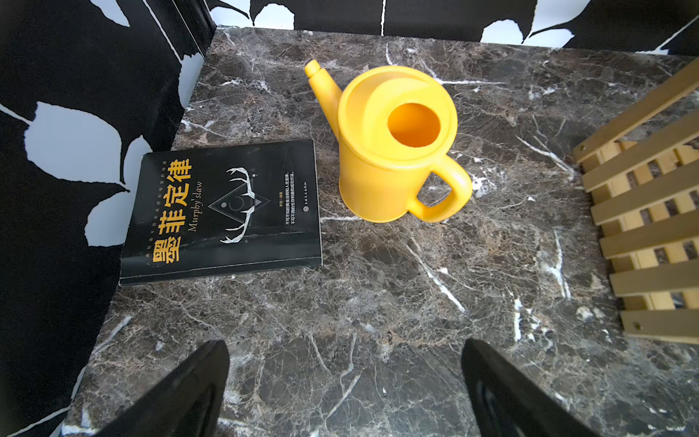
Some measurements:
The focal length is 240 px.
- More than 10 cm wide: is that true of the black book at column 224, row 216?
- yes
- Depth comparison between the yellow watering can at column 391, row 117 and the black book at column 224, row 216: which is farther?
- The black book, I'd say.
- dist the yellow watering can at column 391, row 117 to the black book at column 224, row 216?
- Best guess: 7.9 in.
